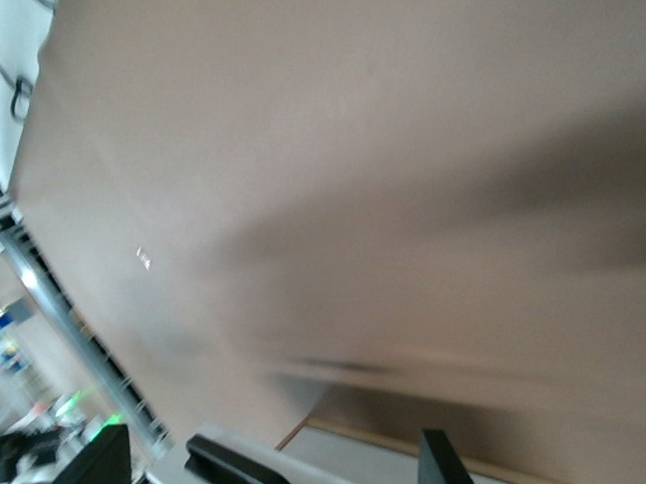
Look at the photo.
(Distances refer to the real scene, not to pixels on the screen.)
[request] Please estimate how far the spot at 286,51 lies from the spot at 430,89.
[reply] Around 11.1 cm
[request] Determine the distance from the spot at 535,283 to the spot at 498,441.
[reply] Around 16.7 cm
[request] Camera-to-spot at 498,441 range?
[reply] Around 39.0 cm
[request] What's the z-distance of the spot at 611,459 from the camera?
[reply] Around 32.1 cm
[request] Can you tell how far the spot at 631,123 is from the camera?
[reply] Around 21.9 cm
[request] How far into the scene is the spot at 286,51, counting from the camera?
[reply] Around 33.5 cm
